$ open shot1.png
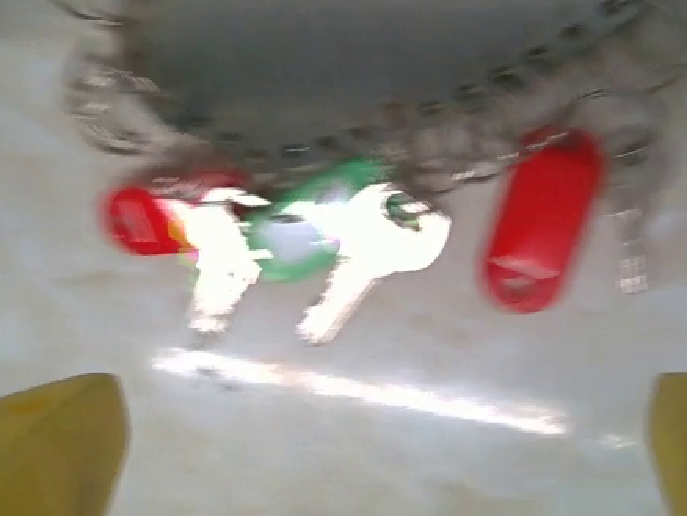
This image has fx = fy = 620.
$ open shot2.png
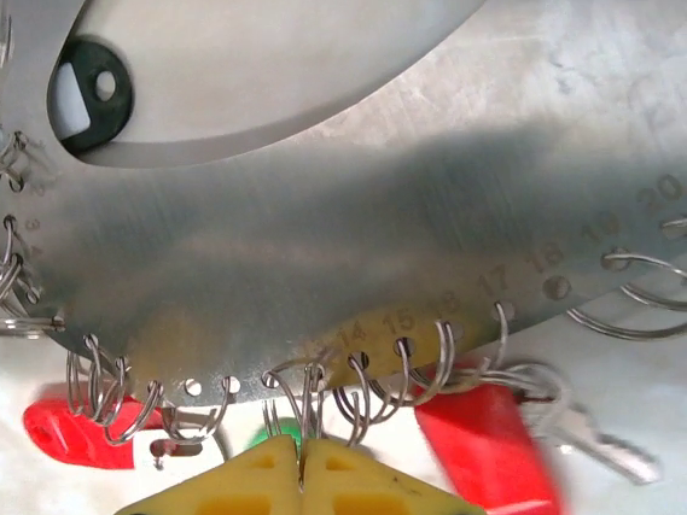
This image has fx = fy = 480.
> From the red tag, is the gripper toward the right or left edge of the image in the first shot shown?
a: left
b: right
a
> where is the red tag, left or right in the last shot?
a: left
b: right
b
